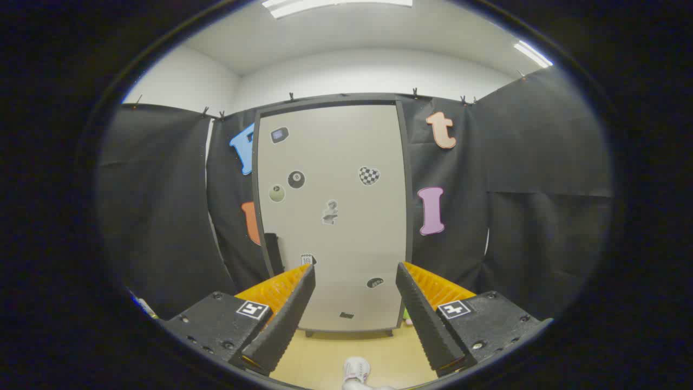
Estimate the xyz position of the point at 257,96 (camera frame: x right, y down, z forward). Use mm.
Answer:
(-758, -984, 1036)

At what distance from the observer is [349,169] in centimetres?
38.6

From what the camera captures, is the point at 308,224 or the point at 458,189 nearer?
the point at 308,224

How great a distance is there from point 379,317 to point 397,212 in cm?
36.9

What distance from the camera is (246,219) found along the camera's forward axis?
0.963m

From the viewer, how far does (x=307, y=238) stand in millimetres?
402

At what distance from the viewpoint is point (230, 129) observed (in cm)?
96.1

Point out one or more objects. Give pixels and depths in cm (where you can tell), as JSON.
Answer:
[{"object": "dark handle", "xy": [273, 251], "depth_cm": 39.5}, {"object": "shoe cabinet", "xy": [333, 216], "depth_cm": 39.6}, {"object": "white shoe", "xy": [355, 372]}]

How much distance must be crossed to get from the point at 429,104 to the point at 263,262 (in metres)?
1.618

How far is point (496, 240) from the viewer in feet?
2.227

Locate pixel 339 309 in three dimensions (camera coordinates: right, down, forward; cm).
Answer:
(-3.6, 35.2, 42.0)

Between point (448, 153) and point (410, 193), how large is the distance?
2.758 ft

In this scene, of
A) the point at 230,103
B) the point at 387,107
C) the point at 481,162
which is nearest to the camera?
the point at 387,107

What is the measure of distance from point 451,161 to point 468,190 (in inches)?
9.45

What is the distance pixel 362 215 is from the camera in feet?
1.290

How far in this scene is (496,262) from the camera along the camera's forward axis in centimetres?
65.2

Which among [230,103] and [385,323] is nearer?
[385,323]

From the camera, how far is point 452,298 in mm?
80
